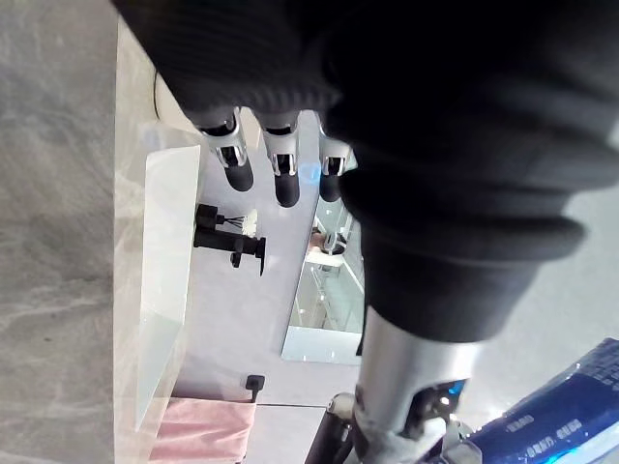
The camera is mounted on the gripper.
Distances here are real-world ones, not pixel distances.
Operator: Distance from the spot at pixel (42, 285) to the spot at pixel (172, 43)?
Robot: 292 mm
Operator: Which has the larger distance to the camera, the spot at pixel (463, 432) or the spot at pixel (73, 187)?
Robot: the spot at pixel (73, 187)
Operator: Depth reading at the spot at pixel (469, 102)?
Robot: 47 mm
Operator: distance camera the spot at pixel (42, 285)
Robot: 255 mm
Operator: Can you tell how far the spot at pixel (132, 424) is from the camera?
Robot: 373 mm
Operator: Straight-line distance, the spot at pixel (73, 187) to the spot at pixel (370, 220)?
Robot: 267 mm
